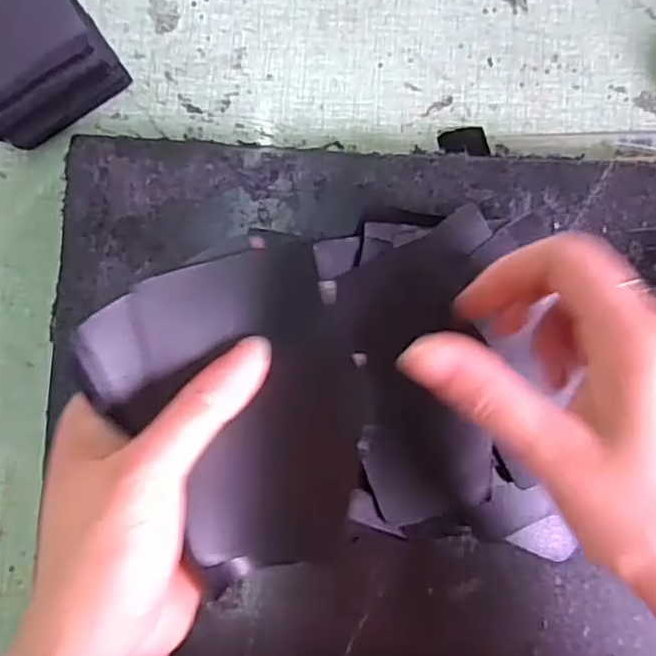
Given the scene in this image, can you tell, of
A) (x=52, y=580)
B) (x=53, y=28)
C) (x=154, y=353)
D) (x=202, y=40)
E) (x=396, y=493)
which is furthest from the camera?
(x=202, y=40)

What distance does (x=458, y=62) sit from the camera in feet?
1.270

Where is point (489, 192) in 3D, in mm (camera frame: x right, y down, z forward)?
(87, -73, 354)

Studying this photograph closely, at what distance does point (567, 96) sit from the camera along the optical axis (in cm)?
38.9

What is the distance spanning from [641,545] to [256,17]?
33.5 cm

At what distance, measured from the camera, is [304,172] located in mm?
349

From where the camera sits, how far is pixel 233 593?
33.0cm

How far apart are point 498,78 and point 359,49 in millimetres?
85

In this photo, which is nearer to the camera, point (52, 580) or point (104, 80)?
point (52, 580)

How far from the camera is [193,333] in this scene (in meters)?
0.242

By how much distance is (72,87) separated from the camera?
34.2 cm

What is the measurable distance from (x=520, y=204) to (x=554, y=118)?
0.074m

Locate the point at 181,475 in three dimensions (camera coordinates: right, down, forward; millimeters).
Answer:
(-49, 49, 227)

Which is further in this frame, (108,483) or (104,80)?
(104,80)

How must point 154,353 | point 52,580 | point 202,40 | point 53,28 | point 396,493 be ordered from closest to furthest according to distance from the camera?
point 52,580 → point 154,353 → point 396,493 → point 53,28 → point 202,40

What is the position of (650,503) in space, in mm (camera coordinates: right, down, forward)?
(101, 55, 210)

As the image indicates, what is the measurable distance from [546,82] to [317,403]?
0.821ft

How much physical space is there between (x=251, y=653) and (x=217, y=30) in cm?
33.4

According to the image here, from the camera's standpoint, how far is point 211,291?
242 millimetres

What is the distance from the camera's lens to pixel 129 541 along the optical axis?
0.214 meters

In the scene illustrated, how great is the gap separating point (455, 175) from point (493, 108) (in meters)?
0.064

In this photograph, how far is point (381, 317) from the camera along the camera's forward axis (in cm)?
29.7

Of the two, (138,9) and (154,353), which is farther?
(138,9)
